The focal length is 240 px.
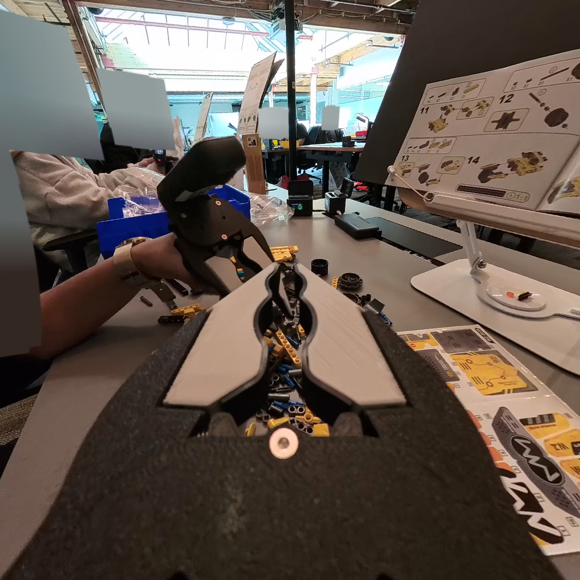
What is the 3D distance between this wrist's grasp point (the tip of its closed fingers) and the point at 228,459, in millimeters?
115

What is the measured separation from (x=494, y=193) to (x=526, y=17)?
16.9 cm

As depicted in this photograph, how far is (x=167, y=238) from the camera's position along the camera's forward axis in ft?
0.918

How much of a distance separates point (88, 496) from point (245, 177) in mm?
1480

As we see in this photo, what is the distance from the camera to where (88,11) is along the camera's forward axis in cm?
420.0

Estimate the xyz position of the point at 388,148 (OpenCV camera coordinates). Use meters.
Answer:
(0.148, -0.212, 0.366)

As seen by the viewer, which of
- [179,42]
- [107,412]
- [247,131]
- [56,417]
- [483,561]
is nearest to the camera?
[483,561]

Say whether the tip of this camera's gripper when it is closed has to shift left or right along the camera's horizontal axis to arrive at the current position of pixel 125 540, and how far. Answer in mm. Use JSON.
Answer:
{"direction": "left", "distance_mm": 27}

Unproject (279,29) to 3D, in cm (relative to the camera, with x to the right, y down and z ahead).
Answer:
(-21.2, -515.5, 482.0)

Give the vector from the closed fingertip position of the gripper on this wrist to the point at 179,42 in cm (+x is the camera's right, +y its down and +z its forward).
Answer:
(-223.0, -497.9, 476.2)

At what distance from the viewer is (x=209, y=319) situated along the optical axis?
0.092 meters

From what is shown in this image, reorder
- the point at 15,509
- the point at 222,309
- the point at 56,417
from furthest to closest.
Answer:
1. the point at 56,417
2. the point at 15,509
3. the point at 222,309

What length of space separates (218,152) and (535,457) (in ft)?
1.095

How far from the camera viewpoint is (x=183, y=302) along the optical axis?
385 millimetres

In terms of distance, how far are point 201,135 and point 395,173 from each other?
222.1 cm

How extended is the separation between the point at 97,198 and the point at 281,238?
0.622 meters

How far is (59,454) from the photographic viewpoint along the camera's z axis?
202mm

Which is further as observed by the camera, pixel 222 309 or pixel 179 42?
pixel 179 42

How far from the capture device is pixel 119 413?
0.201 feet

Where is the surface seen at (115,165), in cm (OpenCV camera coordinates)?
(-96.1, -68.6, 134.3)

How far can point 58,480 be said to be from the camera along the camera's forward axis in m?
0.187

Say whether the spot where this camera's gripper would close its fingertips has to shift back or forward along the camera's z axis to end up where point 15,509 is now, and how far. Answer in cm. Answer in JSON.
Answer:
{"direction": "forward", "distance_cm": 2.1}

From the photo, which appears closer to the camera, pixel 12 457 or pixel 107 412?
pixel 107 412

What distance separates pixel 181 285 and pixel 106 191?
64.5 cm

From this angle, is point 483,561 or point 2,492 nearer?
point 483,561

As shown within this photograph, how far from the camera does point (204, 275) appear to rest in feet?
0.770

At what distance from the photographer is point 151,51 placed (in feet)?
16.064
